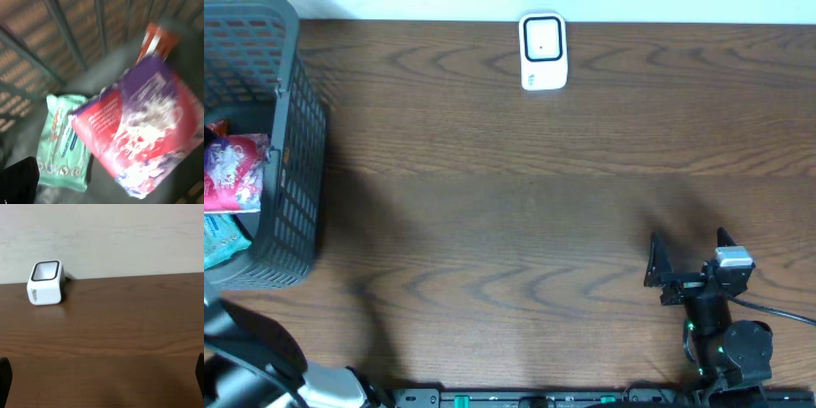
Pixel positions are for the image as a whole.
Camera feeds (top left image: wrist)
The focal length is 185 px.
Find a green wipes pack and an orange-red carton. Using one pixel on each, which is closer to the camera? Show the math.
Green wipes pack: at (63, 141), depth ≈ 23.2 cm
Orange-red carton: at (156, 39), depth ≈ 28.3 cm
Compare the depths: 23.2 < 28.3
Answer: green wipes pack
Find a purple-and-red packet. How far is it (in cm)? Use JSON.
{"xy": [147, 122], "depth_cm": 19.5}
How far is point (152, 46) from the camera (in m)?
0.28
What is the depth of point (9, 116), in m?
0.22
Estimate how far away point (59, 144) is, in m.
0.23
